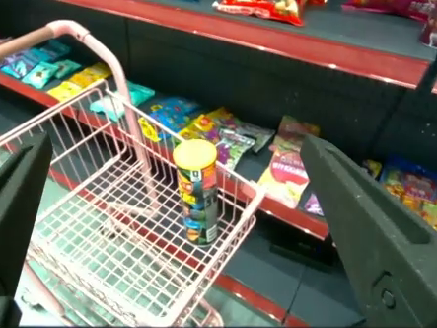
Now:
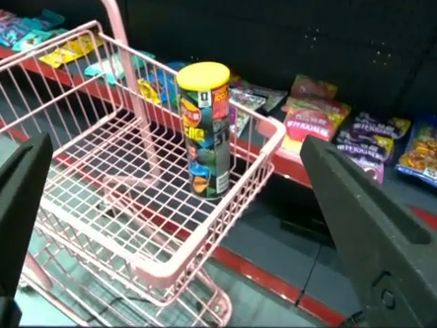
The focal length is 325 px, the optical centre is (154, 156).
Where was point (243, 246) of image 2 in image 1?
[234, 268]
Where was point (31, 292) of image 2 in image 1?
[40, 309]
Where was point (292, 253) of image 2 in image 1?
[279, 275]
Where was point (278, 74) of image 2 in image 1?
[267, 111]
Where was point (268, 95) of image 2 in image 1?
[258, 134]
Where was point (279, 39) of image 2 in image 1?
[267, 84]
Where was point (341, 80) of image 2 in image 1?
[323, 122]
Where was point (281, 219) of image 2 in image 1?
[271, 242]
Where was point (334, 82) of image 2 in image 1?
[317, 124]
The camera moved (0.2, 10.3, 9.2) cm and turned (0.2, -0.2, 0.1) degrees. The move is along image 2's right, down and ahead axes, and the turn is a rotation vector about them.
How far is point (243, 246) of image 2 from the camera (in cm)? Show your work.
Match in image 1: (234, 268)
Lens distortion: small
Without the rotation = (234, 268) rotated by (-0.2, 0.2, -0.1) degrees = (235, 269)
Shift in y = 269 − 246 = 23 px
Pixels from centre = 269 − 156 = 113 px
Depth = (focal length × move down − pixels from centre × move ahead) ÷ shift = (325 × 10.3 − 113 × 9.2) ÷ 23 = (3347.5 − 1039.6) ÷ 23 = 2307.9 ÷ 23 = 100.3 cm
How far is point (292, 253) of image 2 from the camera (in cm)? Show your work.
Match in image 1: (279, 275)
Lens distortion: small
Without the rotation = (279, 275) rotated by (-0.2, 0.2, -0.1) degrees = (281, 276)
Shift in y = 276 − 253 = 23 px
Pixels from centre = 276 − 156 = 120 px
Depth = (focal length × move down − pixels from centre × move ahead) ÷ shift = (325 × 10.3 − 120 × 9.2) ÷ 23 = (3347.5 − 1104) ÷ 23 = 2243.5 ÷ 23 = 97.5 cm
